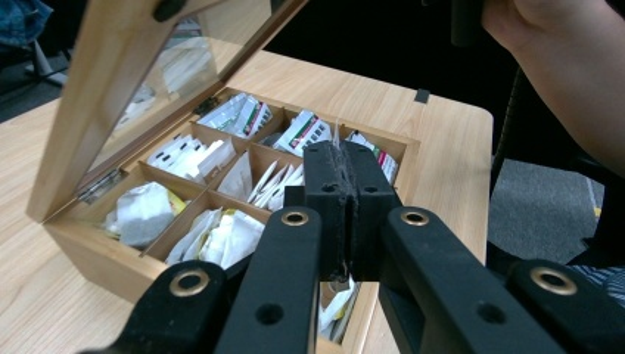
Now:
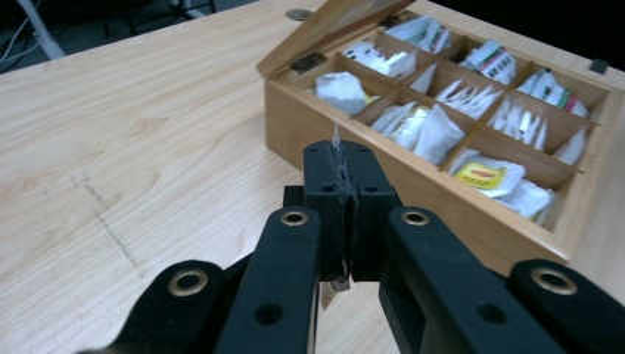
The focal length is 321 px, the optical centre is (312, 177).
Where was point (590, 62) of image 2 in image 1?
[415, 93]
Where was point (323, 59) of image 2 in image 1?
[124, 175]
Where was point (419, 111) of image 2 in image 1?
[225, 217]
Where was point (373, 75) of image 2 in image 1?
[179, 182]
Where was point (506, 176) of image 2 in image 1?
hidden
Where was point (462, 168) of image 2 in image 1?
hidden
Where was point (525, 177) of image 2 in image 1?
hidden
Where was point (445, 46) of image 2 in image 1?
[264, 122]
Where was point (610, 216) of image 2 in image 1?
hidden
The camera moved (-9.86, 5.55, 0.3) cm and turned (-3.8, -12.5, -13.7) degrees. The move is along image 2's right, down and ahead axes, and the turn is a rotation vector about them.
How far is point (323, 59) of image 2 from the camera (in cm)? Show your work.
Same point in image 1: (124, 175)
Lens distortion: small
Without the rotation = (124, 175) rotated by (3.8, 12.5, 13.7) degrees = (215, 122)
Parallax in x = 215 - 323 = -108 px
Pixels from centre = 215 - 312 = -97 px
Depth = (focal length * move right - pixels from centre * move ahead) / parallax = (321 * (-9.86) - (-97) * 0.3) / (-108) = (-3165.06 - (-29.1)) / (-108) = -3135.96 / (-108) = 29.0 cm
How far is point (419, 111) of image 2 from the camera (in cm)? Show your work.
Same point in image 1: (225, 217)
Lens distortion: small
Without the rotation = (225, 217) rotated by (3.8, 12.5, 13.7) degrees = (293, 182)
Parallax in x = 293 - 419 = -126 px
Pixels from centre = 293 - 312 = -19 px
Depth = (focal length * move right - pixels from centre * move ahead) / parallax = (321 * (-9.86) - (-19) * 0.3) / (-126) = (-3165.06 - (-5.7)) / (-126) = -3159.36 / (-126) = 25.1 cm
